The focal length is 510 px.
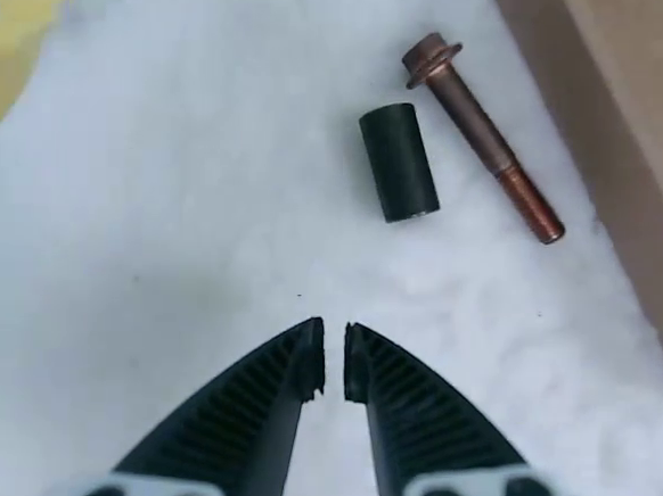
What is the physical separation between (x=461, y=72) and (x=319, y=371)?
0.357 ft

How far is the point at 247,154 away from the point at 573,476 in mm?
154

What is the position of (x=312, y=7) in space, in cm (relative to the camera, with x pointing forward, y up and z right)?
(17.1, 7.9, -0.6)

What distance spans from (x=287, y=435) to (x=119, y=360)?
8.8cm

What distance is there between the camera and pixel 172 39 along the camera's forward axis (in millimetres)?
172

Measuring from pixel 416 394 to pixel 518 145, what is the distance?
4.05 inches

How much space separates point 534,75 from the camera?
16.8 cm

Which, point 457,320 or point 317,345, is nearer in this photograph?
point 317,345

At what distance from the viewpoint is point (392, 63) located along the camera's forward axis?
17.1 centimetres

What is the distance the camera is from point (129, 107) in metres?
0.171

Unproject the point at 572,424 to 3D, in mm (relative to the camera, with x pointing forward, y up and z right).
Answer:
(169, -59, 81)

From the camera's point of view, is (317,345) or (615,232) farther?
(615,232)

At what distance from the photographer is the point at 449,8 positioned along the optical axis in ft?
0.557

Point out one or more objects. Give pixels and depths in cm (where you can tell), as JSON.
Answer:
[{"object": "brown cardboard box", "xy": [628, 122]}, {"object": "loose copper-coloured metal bolt", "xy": [490, 145], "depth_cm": 16.6}, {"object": "white table", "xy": [150, 213], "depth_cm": 17.3}, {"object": "short black cylindrical sleeve", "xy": [399, 163], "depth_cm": 16.0}]

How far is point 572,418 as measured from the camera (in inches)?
6.64

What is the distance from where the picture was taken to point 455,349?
171 millimetres

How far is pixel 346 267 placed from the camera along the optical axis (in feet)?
0.570
